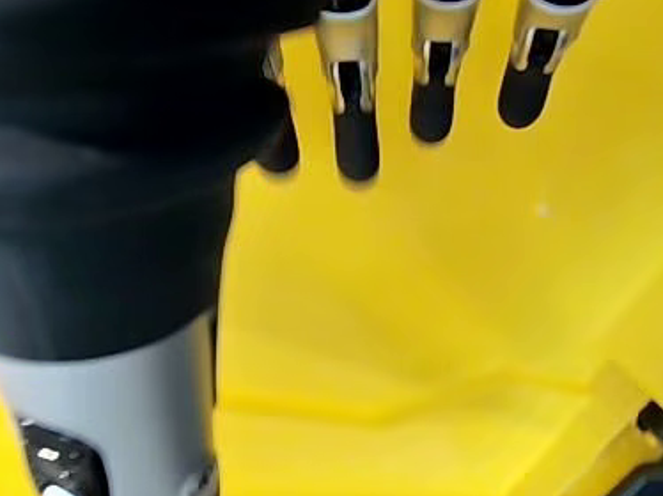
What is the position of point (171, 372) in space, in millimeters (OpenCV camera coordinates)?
(-22, 17, 77)

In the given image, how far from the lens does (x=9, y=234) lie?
2.41 inches

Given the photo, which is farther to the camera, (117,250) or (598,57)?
(598,57)

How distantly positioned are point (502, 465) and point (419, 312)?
0.370 feet

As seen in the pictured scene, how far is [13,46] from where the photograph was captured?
5.0 centimetres

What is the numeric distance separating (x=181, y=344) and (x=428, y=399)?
0.211 m

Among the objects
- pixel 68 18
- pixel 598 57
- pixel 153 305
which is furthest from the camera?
pixel 598 57

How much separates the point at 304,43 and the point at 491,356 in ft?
0.566

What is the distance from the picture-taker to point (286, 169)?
0.187 m

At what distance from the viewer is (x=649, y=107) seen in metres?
0.238

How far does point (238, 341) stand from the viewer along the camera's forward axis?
220mm

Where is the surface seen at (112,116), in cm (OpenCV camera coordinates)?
(-2.2, -1.4, 5.7)

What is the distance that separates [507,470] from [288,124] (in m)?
0.230

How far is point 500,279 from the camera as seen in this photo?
0.834 ft

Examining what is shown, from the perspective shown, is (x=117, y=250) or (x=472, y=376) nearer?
(x=117, y=250)

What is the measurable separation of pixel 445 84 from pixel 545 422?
212 mm

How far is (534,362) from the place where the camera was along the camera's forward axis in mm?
278

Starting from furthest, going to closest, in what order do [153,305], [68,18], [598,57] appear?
[598,57]
[153,305]
[68,18]

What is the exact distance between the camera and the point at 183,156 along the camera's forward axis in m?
0.062

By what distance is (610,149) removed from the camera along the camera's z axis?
0.796 ft

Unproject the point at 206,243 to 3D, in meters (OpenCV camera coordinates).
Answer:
(-0.016, -0.001, 0.072)

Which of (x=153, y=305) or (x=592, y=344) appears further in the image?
(x=592, y=344)

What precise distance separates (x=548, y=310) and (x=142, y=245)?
0.790 ft
